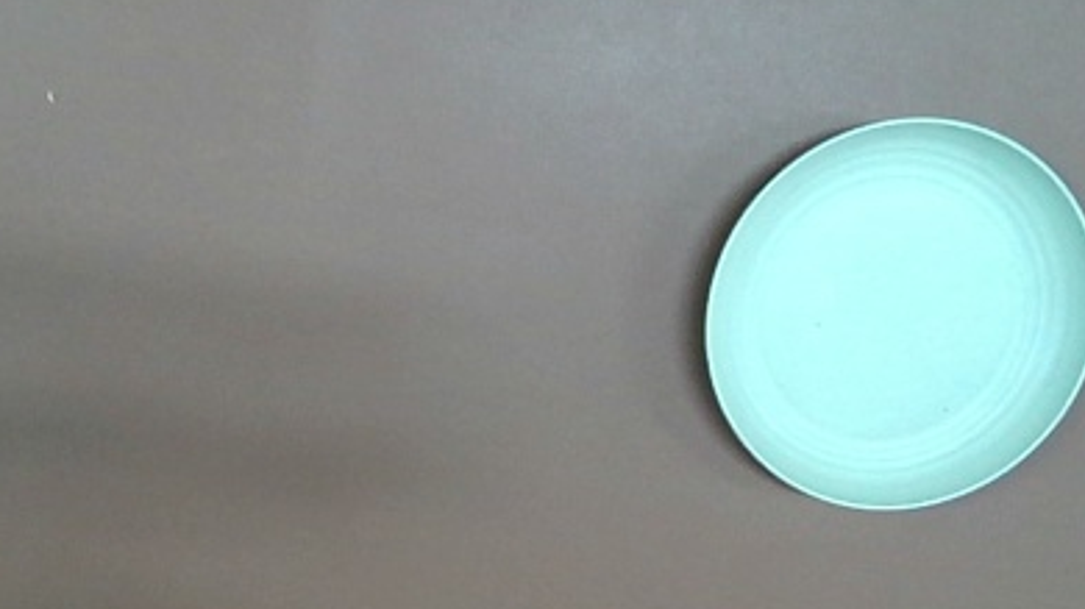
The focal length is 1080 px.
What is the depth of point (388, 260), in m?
0.63
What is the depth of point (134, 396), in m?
0.65
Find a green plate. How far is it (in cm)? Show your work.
Position in the image: (905, 312)
Edges: (756, 461), (1049, 168)
Apparent size = √((1049 − 756)² + (461 − 168)²) = 414 px
True size ≈ 23.0 cm
Depth = focal length × true size / apparent size = 1080 × 23.0 / 414 = 60.0 cm
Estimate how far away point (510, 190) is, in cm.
61.6
